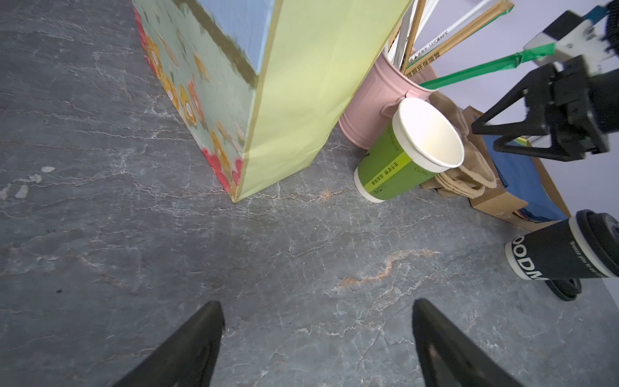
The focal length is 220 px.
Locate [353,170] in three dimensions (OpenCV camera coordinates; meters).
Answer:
(0.059, -0.028, 0.319)

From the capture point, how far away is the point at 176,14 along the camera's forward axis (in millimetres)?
148

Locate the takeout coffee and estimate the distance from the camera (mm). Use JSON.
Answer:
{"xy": [563, 247], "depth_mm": 306}

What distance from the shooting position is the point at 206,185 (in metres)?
0.224

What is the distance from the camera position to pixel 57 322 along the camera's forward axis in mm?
145

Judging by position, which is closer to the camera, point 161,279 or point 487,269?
point 161,279

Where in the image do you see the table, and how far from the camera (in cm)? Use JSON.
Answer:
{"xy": [268, 268], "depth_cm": 21.3}

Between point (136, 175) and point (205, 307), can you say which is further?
point (136, 175)

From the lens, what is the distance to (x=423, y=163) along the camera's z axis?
0.713 feet

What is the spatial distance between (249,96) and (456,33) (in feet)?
0.992

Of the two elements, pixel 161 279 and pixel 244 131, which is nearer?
pixel 244 131

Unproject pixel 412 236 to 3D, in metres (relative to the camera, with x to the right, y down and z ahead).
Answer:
(0.141, 0.061, 0.307)

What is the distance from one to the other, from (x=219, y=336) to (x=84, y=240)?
0.157m

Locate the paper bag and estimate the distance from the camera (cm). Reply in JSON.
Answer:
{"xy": [301, 84], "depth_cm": 13.5}

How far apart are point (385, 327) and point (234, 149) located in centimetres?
22.6

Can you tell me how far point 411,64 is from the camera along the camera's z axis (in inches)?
11.92

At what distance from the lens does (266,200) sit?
0.243m

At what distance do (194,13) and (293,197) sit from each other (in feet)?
0.573

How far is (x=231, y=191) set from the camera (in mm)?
217

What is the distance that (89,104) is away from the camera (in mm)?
214

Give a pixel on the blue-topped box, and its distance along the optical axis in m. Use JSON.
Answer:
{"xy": [496, 201], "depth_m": 0.374}
